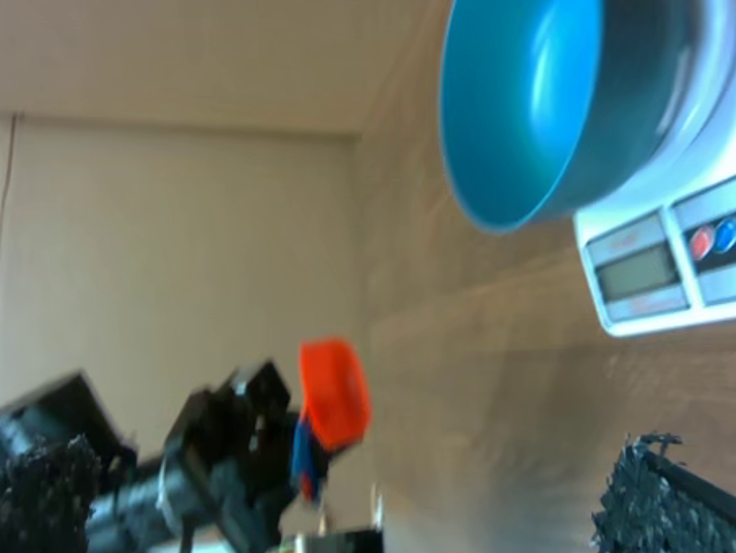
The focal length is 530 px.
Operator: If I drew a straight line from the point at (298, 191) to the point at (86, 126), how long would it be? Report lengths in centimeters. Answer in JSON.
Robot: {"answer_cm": 40.5}
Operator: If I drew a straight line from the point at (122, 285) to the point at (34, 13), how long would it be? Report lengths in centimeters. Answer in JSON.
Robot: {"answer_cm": 46.2}
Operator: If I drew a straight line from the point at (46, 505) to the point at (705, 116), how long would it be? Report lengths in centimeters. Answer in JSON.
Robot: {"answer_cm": 28.4}
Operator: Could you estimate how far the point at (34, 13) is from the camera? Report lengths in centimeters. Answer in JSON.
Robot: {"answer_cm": 62.4}
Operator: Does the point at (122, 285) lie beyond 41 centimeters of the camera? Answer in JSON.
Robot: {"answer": true}
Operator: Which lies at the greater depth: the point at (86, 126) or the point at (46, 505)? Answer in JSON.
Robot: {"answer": "point at (86, 126)"}
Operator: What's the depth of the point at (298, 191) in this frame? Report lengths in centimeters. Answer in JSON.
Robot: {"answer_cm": 104.5}
